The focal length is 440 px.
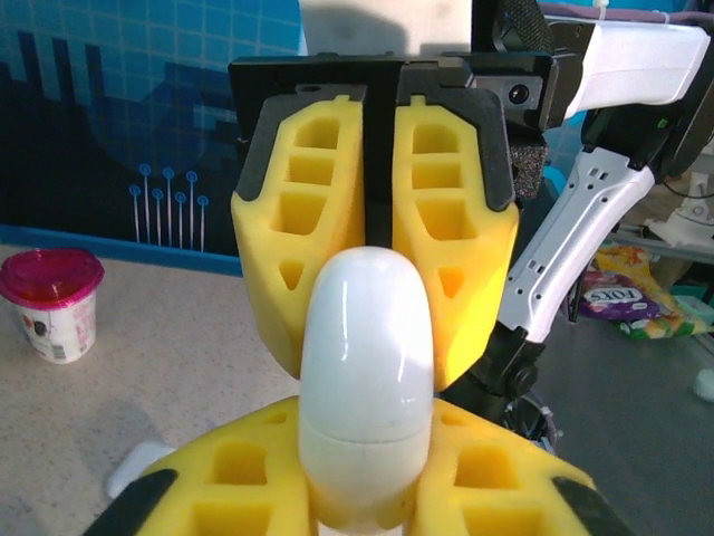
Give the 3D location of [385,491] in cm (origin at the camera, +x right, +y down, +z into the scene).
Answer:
(0.4, 3.1, 6.1)

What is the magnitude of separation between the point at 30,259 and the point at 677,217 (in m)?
1.403

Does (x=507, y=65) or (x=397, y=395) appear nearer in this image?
(x=397, y=395)

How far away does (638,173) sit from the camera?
38.3cm

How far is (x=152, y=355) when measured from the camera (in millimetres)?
527

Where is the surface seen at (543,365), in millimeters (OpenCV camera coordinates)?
(281, 148, 649)

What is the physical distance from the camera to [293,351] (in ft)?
0.253

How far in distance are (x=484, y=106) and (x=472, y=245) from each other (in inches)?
1.68

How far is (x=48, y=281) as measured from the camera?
1.445 ft

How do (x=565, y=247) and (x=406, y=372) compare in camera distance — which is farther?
(x=565, y=247)

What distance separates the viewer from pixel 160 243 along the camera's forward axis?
75.6cm

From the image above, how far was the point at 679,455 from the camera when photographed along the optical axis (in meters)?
0.542

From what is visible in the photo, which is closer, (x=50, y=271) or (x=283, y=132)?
(x=283, y=132)

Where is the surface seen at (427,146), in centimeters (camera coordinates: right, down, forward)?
(1.7, -2.9, 10.6)

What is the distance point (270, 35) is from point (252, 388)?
47.2 centimetres

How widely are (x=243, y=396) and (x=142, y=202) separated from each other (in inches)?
15.98

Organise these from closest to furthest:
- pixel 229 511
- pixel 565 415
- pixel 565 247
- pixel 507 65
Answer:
pixel 229 511 < pixel 507 65 < pixel 565 247 < pixel 565 415

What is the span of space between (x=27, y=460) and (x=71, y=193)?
46.5 cm

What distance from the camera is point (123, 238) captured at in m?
0.750

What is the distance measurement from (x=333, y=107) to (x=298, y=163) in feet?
0.064

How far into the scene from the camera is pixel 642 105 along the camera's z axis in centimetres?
38.1

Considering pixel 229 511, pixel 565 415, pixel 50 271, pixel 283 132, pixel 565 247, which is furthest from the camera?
pixel 565 415

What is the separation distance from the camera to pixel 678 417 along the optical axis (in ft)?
1.978
